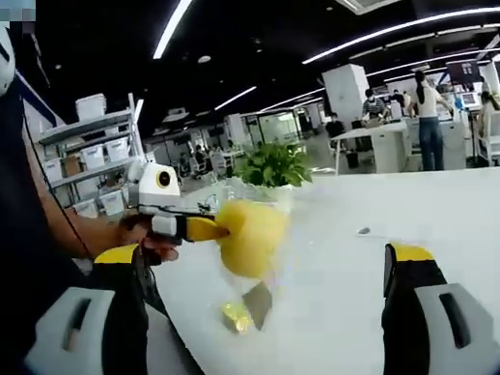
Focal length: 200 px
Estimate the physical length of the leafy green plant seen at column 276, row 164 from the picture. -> 0.304 metres.
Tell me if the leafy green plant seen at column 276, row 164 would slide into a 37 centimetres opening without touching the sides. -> Yes.
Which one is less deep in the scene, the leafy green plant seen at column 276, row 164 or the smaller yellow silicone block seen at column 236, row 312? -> The smaller yellow silicone block.
